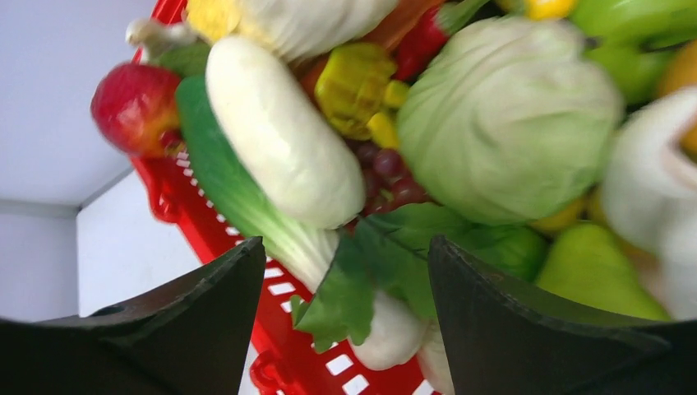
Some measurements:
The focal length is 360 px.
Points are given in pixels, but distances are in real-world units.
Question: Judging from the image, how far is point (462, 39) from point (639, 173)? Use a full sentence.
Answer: The Euclidean distance from point (462, 39) to point (639, 173) measures 89 millimetres.

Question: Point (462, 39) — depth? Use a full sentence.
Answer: Point (462, 39) sits 156 millimetres from the camera.

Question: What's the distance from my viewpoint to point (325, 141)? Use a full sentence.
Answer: Point (325, 141) lies at roughly 192 millimetres from the camera.

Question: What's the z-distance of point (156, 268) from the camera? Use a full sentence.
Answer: The picture puts point (156, 268) at a depth of 659 millimetres.

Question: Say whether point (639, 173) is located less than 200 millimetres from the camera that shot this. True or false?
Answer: True.

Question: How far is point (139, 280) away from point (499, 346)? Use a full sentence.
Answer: Taking depth into account, point (139, 280) and point (499, 346) are 757 millimetres apart.

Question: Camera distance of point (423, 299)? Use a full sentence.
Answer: Along the camera's viewing axis, point (423, 299) is 203 millimetres out.

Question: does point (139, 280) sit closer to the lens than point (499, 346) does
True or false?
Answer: False.

